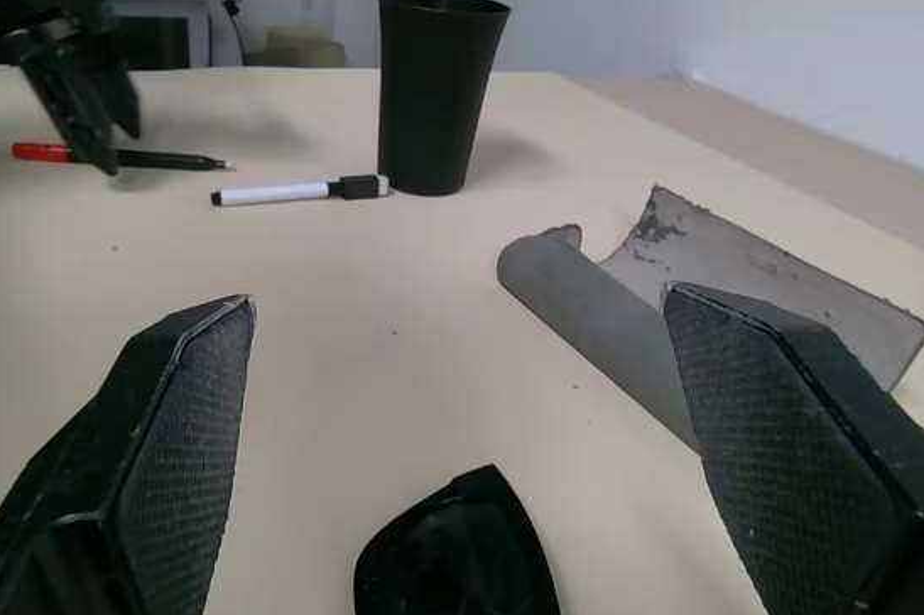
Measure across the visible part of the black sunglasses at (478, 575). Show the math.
Actual size ≈ 5.4 cm
Edge pixels: (355, 575), (551, 575)
Size in pixels = 551 - 355 = 196 px
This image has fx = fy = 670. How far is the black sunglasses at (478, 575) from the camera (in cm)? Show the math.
Distance = focal length * actual size / size in pixels = 670 * 5.4 / 196 = 18.5 cm
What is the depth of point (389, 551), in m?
0.185
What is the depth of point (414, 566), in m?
0.181
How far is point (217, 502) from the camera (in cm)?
8.2
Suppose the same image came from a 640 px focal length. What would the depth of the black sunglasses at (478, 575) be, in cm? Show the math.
Distance = focal length * actual size / size in pixels = 640 * 5.4 / 196 = 17.6 cm
